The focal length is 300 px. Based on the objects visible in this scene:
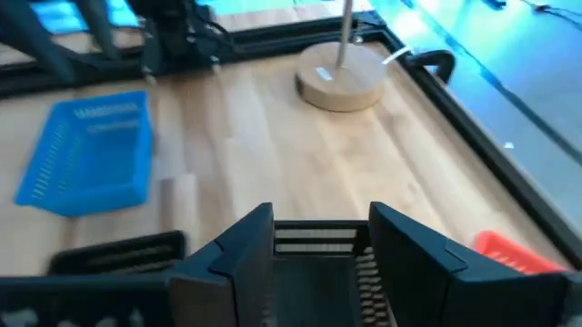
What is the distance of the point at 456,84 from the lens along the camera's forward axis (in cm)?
199.4

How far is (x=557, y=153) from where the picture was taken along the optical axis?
1619 mm

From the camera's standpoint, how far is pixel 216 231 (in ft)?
1.080

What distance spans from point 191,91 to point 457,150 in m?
0.411

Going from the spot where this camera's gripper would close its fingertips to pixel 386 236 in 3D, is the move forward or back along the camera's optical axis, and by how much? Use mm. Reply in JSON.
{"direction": "back", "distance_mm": 20}

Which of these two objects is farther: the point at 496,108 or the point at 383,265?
the point at 496,108

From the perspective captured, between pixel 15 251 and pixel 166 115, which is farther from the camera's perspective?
pixel 166 115

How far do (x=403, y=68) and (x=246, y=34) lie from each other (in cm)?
29.3

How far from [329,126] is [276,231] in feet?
0.658

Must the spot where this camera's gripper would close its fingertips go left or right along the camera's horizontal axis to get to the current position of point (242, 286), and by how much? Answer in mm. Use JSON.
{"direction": "left", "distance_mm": 22}

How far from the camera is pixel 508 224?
0.336m

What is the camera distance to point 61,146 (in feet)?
1.169

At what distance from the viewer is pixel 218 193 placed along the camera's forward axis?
0.359 m

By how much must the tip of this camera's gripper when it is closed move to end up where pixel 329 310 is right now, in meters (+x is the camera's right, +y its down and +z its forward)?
(0.021, 0.119, 0.169)

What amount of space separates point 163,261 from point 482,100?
216.1cm

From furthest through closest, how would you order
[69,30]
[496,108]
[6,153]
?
[496,108] > [69,30] > [6,153]

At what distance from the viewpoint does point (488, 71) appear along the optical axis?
2.093m

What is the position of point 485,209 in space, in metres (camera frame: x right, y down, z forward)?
(0.224, 0.053, 0.348)

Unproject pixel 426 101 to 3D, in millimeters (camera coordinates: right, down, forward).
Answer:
(206, -102, 468)

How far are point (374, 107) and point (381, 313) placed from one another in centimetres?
29.4

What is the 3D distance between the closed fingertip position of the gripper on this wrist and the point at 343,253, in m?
0.216

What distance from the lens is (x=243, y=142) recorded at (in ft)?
1.345

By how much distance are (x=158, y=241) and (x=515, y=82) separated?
2.481 metres

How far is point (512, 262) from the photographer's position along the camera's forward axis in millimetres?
261

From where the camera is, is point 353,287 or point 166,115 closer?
point 353,287

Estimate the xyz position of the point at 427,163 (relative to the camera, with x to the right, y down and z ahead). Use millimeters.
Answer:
(174, -2, 391)

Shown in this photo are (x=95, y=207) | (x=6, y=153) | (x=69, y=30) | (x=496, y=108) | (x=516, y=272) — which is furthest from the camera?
(x=496, y=108)
